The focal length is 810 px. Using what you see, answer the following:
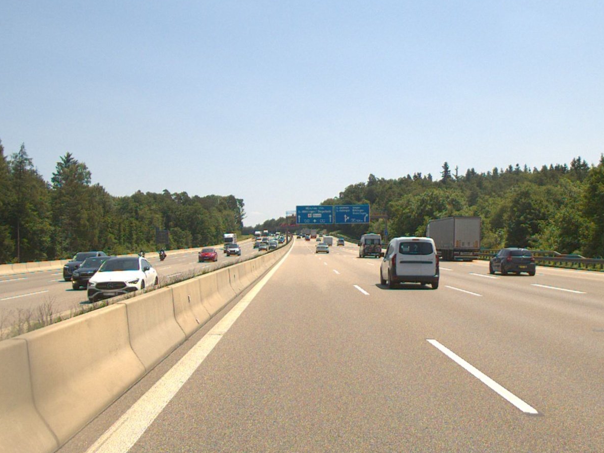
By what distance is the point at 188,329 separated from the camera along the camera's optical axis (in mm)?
13447

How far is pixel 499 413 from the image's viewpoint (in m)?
7.50

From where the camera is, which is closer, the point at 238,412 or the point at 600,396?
the point at 238,412

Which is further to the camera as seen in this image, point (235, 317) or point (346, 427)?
point (235, 317)

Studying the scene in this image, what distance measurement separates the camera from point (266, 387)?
28.6 feet

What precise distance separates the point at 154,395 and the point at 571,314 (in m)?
12.8

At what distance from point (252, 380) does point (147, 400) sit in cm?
159

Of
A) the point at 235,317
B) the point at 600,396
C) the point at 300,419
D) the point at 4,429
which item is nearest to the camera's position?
the point at 4,429

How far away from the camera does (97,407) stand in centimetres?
718

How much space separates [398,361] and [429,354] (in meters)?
0.84

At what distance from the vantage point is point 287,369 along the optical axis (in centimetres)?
1008

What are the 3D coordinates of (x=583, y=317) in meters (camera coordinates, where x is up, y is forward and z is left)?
(-1.91, 17.82, -6.22)

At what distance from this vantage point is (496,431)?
682cm

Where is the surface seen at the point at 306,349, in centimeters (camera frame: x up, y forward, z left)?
(-173, 1197, -6)

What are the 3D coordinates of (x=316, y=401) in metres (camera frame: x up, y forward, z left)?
(-1.65, 8.02, -0.14)

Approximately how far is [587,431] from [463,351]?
16.6 ft

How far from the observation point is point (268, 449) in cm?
608

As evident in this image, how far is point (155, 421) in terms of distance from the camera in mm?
7058

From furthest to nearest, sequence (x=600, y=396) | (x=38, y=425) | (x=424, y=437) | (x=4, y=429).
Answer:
(x=600, y=396)
(x=424, y=437)
(x=38, y=425)
(x=4, y=429)

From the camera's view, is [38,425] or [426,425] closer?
[38,425]

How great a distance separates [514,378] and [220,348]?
442 centimetres

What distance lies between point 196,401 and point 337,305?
42.3 feet

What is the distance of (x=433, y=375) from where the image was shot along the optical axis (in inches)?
383
